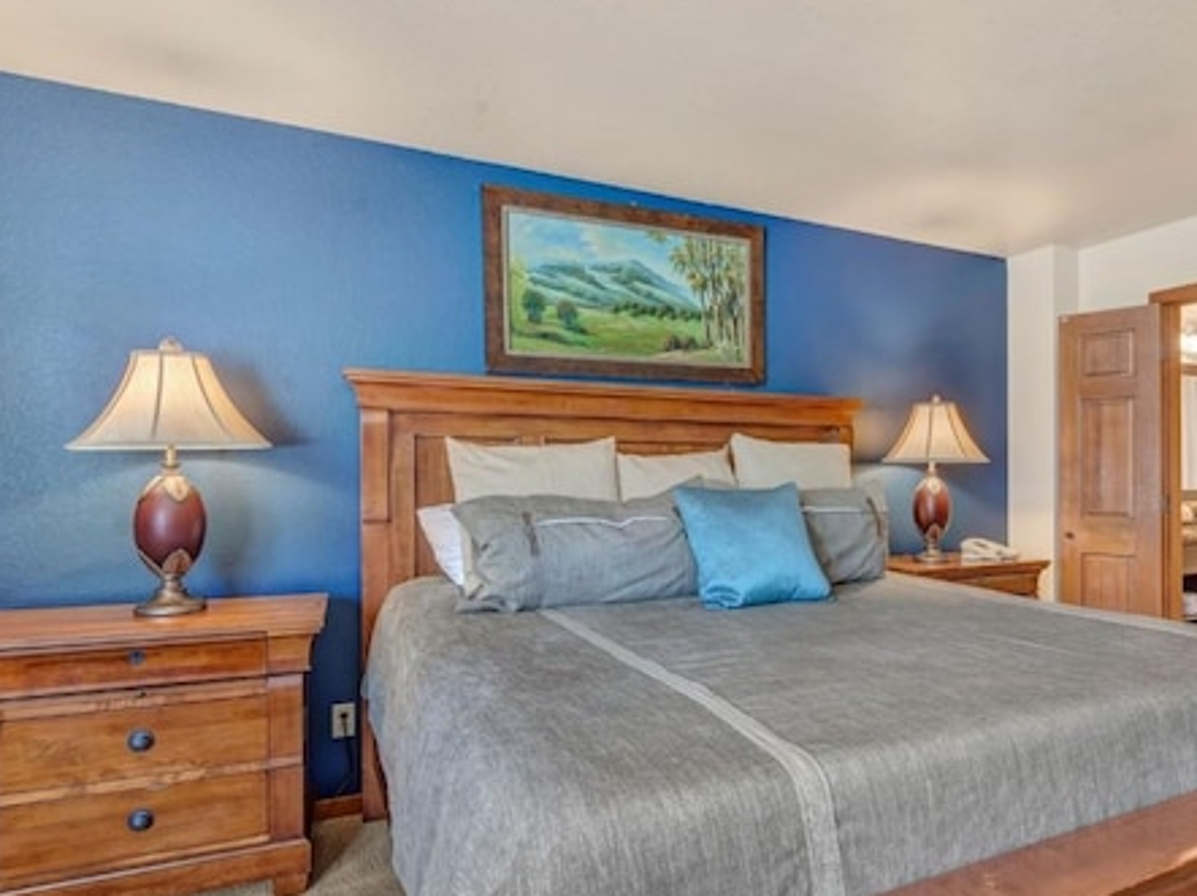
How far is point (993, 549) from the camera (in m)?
3.85
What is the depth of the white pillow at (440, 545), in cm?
254.9
